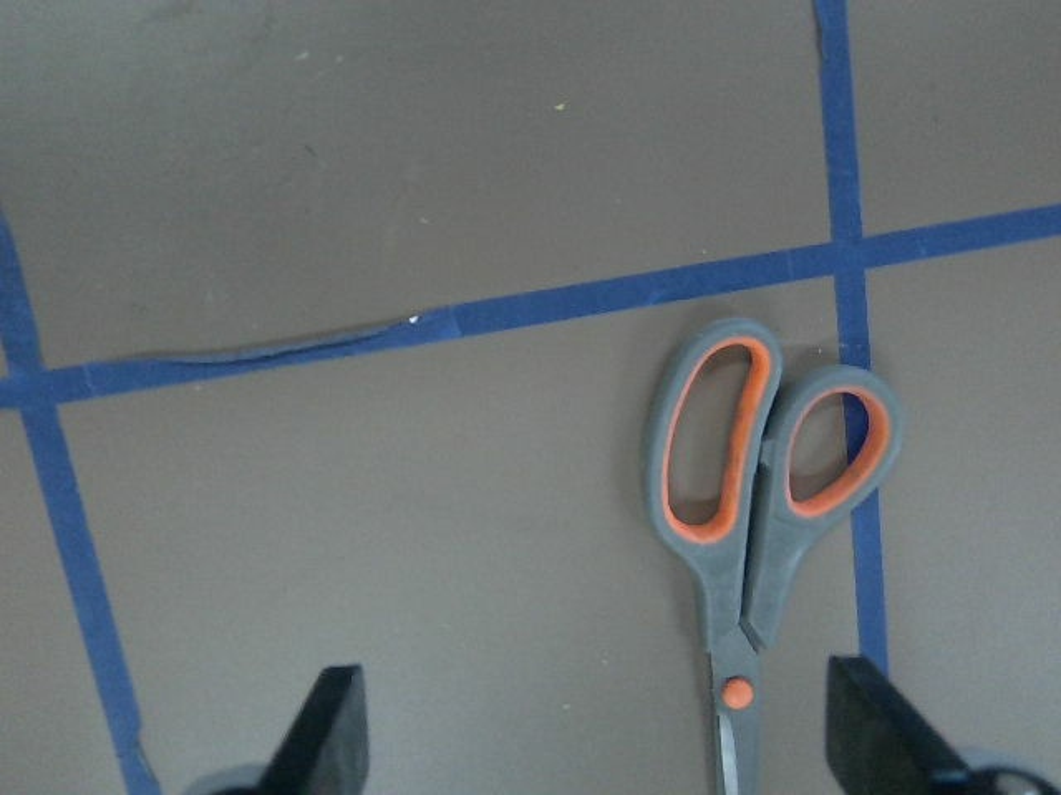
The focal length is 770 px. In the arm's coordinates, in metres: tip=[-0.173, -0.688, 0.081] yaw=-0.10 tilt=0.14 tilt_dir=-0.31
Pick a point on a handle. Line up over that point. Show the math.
Handle: pixel (786, 522)
Where the gripper would land: (538, 552)
Offset right in the picture ≈ 0.075 m
Offset up in the picture ≈ 0.008 m
Picture right, in the arm's axes = (cos(yaw), sin(yaw)) = (cos(-0.10), sin(-0.10)) = (0.995, -0.100)
Picture up, in the arm's axes = (-sin(yaw), cos(yaw)) = (0.100, 0.995)
Move = offset right × picture right + offset up × picture up = 0.075 × (0.995, -0.100) + 0.008 × (0.100, 0.995) = (0.075, 0.000) m
Goal = tip + move = (-0.173, -0.688) + (0.075, 0.000) = (-0.098, -0.688) m
Distance to move = √(0.075² + 0.000²) = 0.075 m
Already lined up (within 0.02 m)? 0.075 ≥ 0.02, so no
